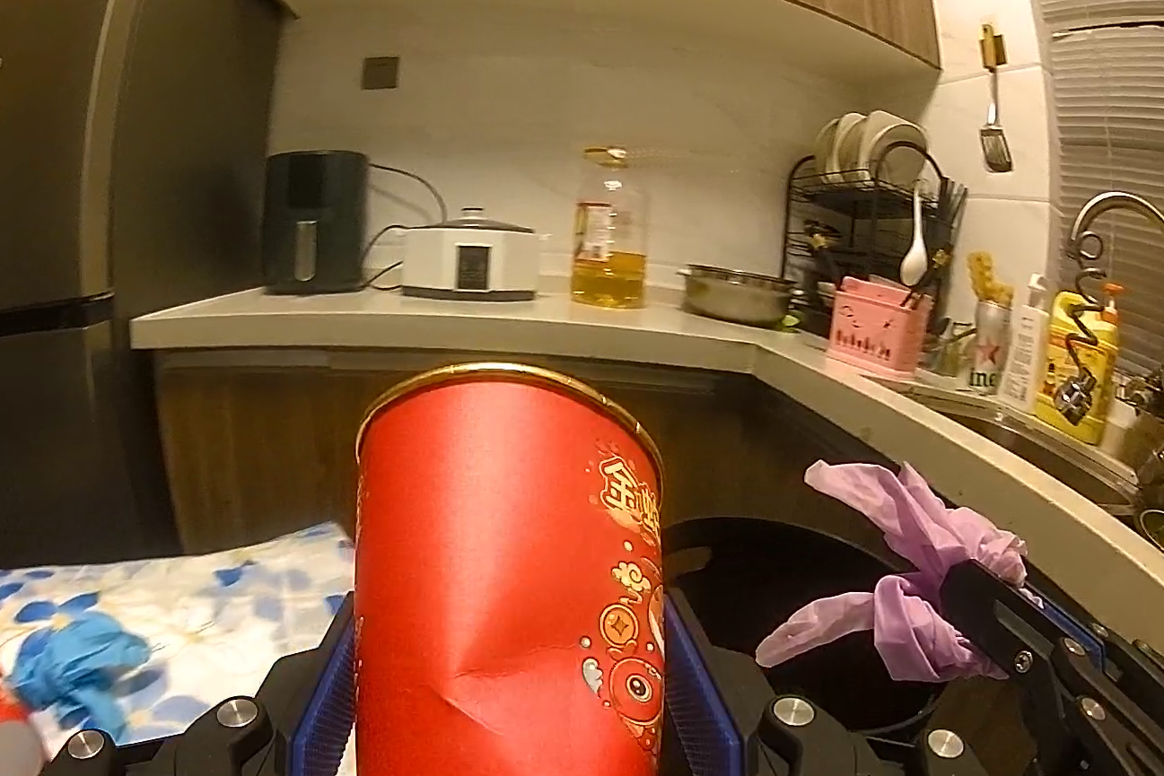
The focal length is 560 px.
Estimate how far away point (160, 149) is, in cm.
67.3
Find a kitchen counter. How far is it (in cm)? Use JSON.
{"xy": [429, 323], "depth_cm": 74.4}
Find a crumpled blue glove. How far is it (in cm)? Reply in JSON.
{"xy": [79, 673], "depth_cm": 22.8}
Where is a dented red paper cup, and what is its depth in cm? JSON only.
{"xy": [505, 601], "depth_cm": 8.4}
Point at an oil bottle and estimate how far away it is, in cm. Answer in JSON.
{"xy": [610, 229], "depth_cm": 101.7}
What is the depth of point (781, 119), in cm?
110.6
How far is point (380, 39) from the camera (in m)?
1.012
